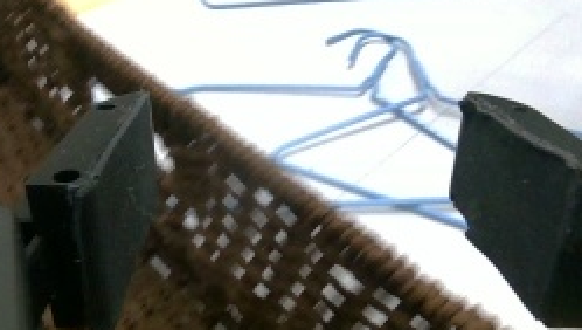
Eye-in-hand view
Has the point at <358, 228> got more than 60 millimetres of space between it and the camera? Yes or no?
yes
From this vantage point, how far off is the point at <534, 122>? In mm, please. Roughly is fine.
97
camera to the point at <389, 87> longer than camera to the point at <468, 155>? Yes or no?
yes
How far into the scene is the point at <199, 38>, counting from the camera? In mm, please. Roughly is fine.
438
